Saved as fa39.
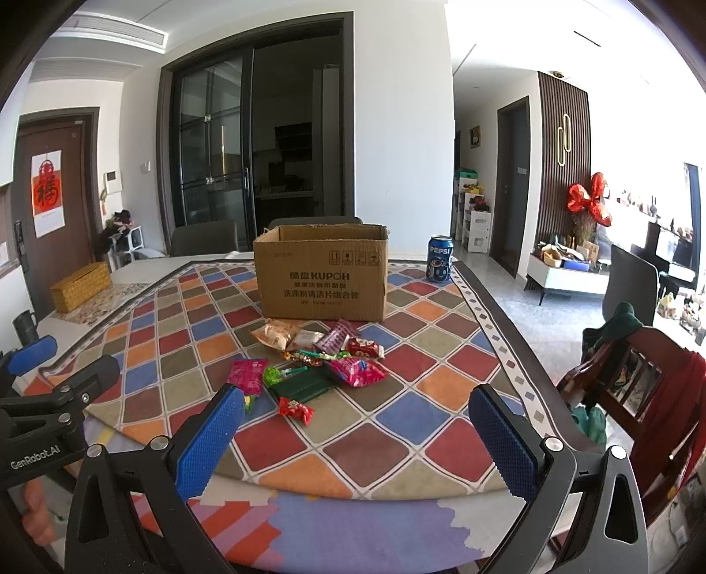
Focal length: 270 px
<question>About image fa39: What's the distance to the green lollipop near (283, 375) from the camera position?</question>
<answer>About 13.0 in.</answer>
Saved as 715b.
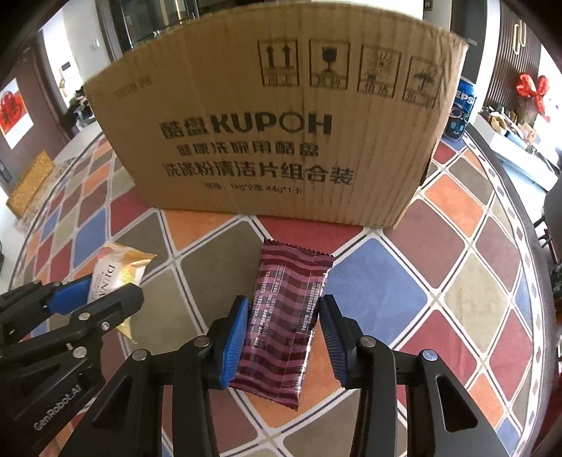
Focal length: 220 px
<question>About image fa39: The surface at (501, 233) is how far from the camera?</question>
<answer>About 126.7 in.</answer>
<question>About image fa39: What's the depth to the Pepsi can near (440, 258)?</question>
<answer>About 24.8 in.</answer>
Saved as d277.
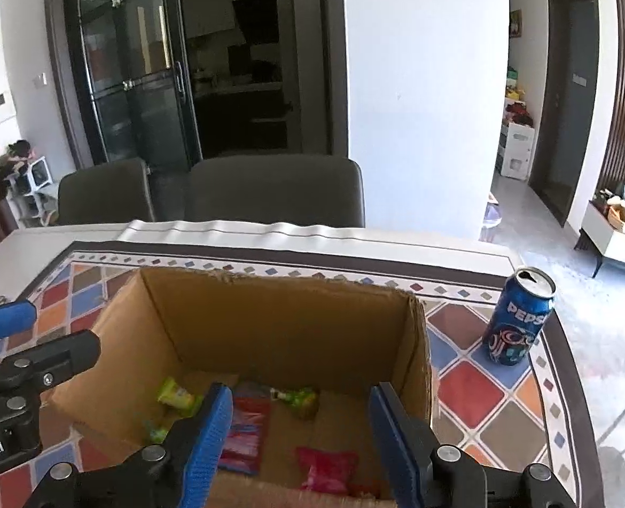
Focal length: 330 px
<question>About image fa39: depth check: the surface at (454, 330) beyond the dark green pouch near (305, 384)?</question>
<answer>Yes.</answer>
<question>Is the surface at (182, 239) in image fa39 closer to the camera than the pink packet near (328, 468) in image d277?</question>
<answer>No.</answer>
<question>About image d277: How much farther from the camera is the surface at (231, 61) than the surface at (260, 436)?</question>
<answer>About 108.2 in.</answer>
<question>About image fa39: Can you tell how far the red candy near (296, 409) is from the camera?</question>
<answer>About 11.1 in.</answer>
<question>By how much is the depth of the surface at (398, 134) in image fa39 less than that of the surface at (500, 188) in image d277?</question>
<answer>52.5 in.</answer>
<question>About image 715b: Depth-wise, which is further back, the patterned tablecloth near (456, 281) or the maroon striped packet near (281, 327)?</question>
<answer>The patterned tablecloth.</answer>
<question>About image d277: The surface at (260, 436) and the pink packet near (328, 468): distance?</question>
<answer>About 2.9 in.</answer>
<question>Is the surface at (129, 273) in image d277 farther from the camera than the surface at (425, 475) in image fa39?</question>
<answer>Yes.</answer>
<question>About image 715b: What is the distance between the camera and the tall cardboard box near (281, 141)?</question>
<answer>About 4.2 in.</answer>
